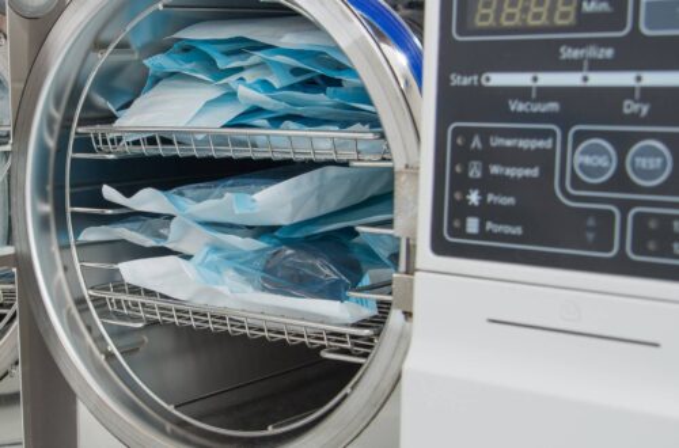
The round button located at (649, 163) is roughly 2 cm across.
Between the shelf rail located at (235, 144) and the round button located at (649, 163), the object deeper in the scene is the shelf rail.
